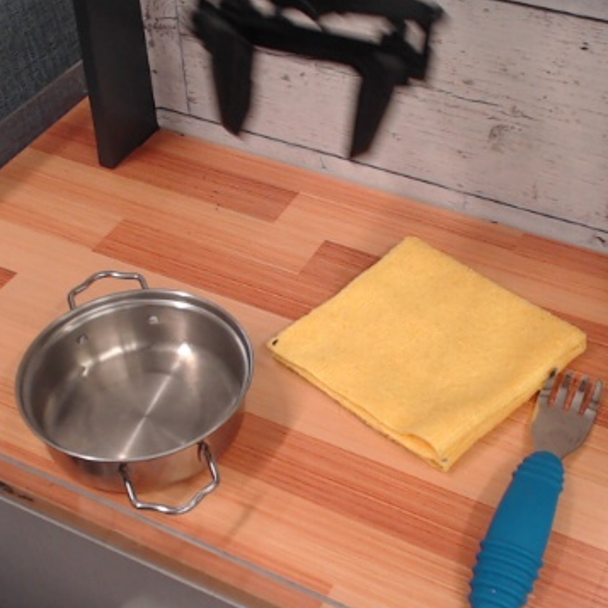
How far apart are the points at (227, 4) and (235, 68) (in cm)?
2.5
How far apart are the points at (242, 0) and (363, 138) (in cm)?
7.4
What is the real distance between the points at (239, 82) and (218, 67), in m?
0.01
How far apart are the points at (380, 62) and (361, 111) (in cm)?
2.4
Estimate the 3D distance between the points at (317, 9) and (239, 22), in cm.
3.6
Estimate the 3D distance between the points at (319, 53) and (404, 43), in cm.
3.5
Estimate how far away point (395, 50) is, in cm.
41.3
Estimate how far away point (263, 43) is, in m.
0.42
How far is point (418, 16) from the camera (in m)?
0.41
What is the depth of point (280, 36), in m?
0.42
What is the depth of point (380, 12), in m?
0.40
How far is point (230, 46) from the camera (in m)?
0.42
